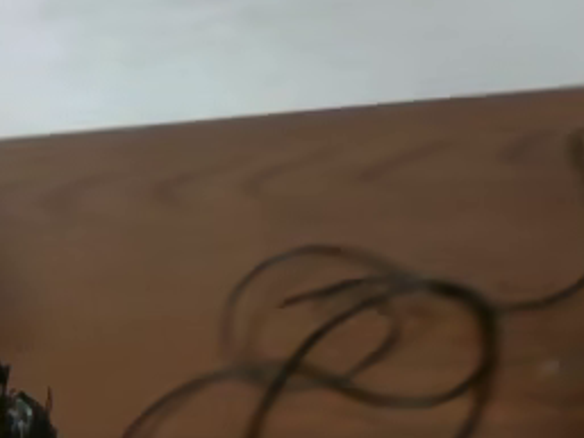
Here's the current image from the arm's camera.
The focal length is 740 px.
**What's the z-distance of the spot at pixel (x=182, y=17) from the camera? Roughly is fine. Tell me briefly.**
Depth: 0.70 m.

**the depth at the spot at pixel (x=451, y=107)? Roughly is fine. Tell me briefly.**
It's roughly 0.70 m from the lens.

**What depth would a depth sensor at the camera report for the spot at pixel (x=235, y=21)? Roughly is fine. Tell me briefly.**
About 0.69 m from the camera.

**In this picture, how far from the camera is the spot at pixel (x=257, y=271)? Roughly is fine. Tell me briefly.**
Approximately 0.62 m.

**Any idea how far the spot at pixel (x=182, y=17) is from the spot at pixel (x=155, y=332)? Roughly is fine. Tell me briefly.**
Straight line: 0.29 m.

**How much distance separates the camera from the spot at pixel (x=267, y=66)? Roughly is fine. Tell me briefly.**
About 0.72 m from the camera.

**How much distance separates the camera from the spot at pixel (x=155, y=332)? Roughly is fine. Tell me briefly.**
About 0.61 m from the camera.

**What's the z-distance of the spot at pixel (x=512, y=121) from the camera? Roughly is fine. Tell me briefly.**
0.66 m.

